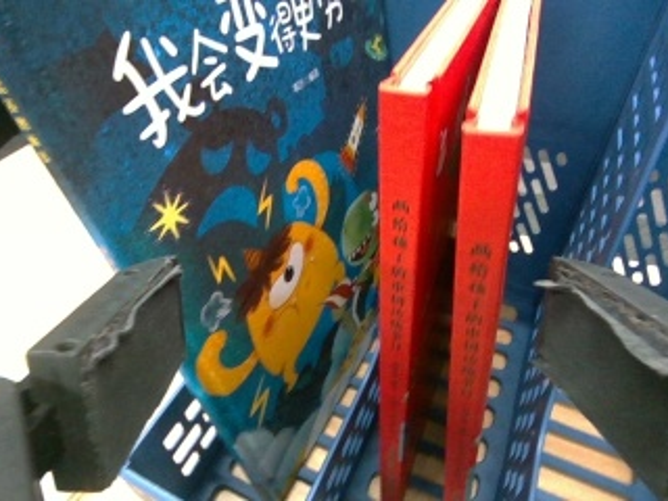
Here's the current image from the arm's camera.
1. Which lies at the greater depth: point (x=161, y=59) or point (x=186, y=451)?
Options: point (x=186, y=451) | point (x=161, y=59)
point (x=186, y=451)
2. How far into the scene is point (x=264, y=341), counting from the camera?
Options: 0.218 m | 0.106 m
0.218 m
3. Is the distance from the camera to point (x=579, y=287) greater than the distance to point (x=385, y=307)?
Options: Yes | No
No
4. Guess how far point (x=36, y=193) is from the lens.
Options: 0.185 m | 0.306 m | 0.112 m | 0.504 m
0.504 m
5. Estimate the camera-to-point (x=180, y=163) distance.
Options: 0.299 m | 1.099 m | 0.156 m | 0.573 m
0.156 m
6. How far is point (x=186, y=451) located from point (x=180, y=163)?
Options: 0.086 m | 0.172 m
0.172 m
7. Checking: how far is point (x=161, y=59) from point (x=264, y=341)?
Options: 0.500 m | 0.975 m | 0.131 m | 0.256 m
0.131 m
